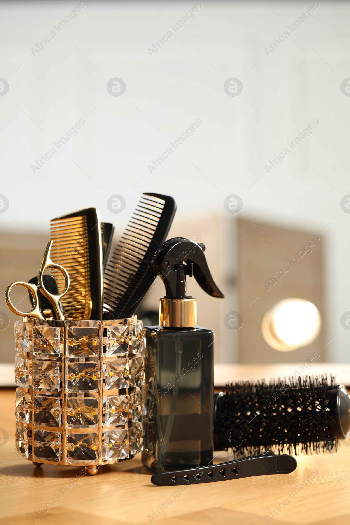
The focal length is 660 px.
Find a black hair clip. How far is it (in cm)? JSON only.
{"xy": [229, 470], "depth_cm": 49.9}
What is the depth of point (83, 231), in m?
0.518
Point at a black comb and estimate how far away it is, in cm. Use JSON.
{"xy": [137, 256], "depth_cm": 56.0}
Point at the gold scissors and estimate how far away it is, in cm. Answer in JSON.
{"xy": [42, 290], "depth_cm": 49.8}
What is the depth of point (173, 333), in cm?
50.5
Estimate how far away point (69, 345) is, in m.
0.495
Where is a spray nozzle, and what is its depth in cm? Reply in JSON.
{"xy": [180, 270], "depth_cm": 51.4}
